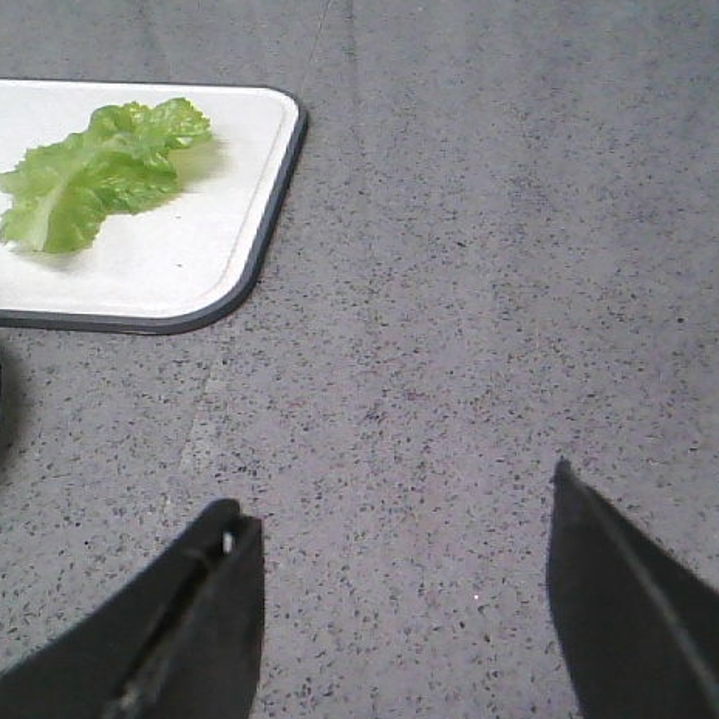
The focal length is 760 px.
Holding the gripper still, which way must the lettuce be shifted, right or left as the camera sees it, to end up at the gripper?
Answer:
right
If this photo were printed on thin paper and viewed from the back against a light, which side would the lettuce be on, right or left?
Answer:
right
